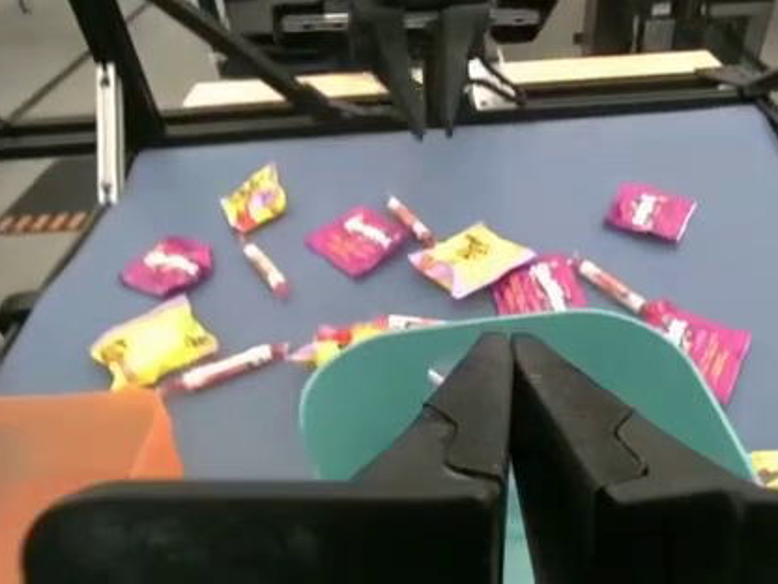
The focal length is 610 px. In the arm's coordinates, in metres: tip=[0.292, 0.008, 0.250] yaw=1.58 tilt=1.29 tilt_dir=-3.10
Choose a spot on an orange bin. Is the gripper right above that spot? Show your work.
Orange bin: pixel (17, 450)
Spot straight below the gripper: below the image
Error right in the image ≈ -0.305 m
Error up in the image ≈ 0.143 m
Image right, in the arm's axes = (cos(yaw), sin(yaw)) = (cos(1.58), sin(1.58)) = (-0.009, 1.000)
Image up, in the arm's axes = (-sin(yaw), cos(yaw)) = (-1.000, -0.009)
Move = error right × image right + error up × image up = -0.305 × (-0.009, 1.000) + 0.143 × (-1.000, -0.009) = (-0.140, -0.306) m
Target = tip + move = (0.292, 0.008) + (-0.140, -0.306) = (0.152, -0.298) m
Length of the move = √((-0.140)² + (-0.306)²) = 0.337 m
Lined up (within 0.02 m)? 0.337 ≥ 0.02, so no
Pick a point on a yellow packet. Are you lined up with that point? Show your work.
Yellow packet: pixel (159, 341)
Spot straight below the gripper: below the image
Error right in the image ≈ -0.256 m
Error up in the image ≈ 0.239 m
Image right, in the arm's axes = (cos(yaw), sin(yaw)) = (cos(1.58), sin(1.58)) = (-0.009, 1.000)
Image up, in the arm's axes = (-sin(yaw), cos(yaw)) = (-1.000, -0.009)
Move = error right × image right + error up × image up = -0.256 × (-0.009, 1.000) + 0.239 × (-1.000, -0.009) = (-0.237, -0.258) m
Target = tip + move = (0.292, 0.008) + (-0.237, -0.258) = (0.055, -0.250) m
Length of the move = √((-0.237)² + (-0.258)²) = 0.350 m
Lined up (within 0.02 m)? 0.350 ≥ 0.02, so no
